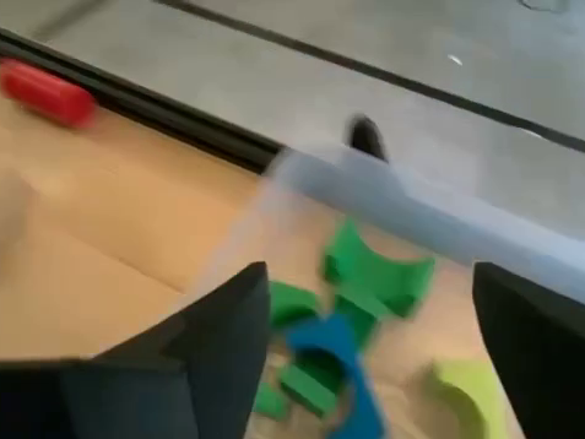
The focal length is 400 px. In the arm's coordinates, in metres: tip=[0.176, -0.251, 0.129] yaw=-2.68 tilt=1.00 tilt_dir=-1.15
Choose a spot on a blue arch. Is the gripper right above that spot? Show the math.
Blue arch: pixel (334, 353)
Spot straight below the gripper: (339, 392)
Gap right in the picture: about -0.004 m
Gap up in the picture: about 0.014 m
Picture right, in the arm's axes = (cos(yaw), sin(yaw)) = (cos(-2.68), sin(-2.68)) = (-0.895, -0.445)
Picture up, in the arm's axes = (-sin(yaw), cos(yaw)) = (0.445, -0.895)
Move = gap right * picture right + gap up * picture up = -0.004 * (-0.895, -0.445) + 0.014 * (0.445, -0.895) = (0.010, -0.011) m
Target = tip + move = (0.176, -0.251) + (0.010, -0.011) = (0.186, -0.262) m
Length of the move = sqrt(0.010^2 + (-0.011)^2) = 0.015 m
Lined up (within 0.02 m)? 0.015 < 0.02, so yes
